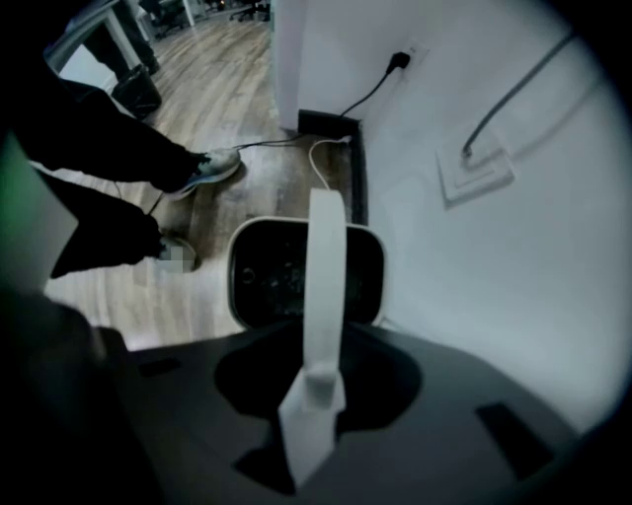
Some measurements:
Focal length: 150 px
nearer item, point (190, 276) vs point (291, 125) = Point (190, 276)
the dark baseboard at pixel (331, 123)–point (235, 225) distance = 45.8 centimetres
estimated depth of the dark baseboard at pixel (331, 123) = 41.2 centimetres
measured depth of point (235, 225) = 41.1 centimetres
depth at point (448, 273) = 14.9 centimetres
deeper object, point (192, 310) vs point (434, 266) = Point (192, 310)
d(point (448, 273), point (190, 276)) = 60.9 centimetres
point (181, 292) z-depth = 37.1 centimetres
